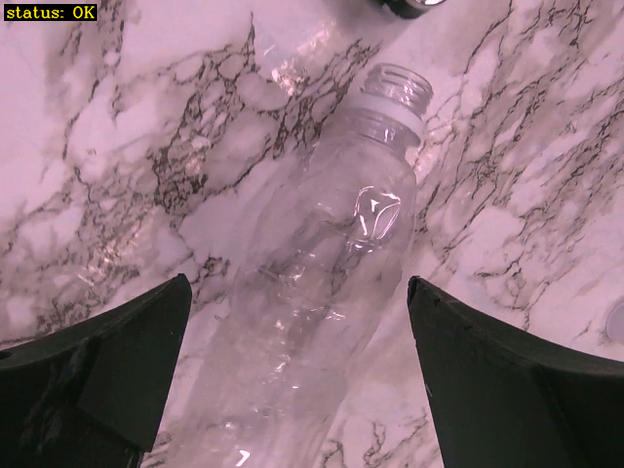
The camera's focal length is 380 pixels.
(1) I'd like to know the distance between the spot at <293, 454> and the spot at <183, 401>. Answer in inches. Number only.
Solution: 2.9
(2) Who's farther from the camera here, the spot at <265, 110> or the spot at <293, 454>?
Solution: spot at <293, 454>
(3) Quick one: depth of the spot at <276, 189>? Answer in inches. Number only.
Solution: 7.2
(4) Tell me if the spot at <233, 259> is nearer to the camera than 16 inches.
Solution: yes
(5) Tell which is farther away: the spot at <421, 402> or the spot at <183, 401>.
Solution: spot at <421, 402>
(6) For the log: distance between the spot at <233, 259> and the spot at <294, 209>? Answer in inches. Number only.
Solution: 1.5
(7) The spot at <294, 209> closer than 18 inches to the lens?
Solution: yes
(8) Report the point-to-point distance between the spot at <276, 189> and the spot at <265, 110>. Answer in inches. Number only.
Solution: 1.4
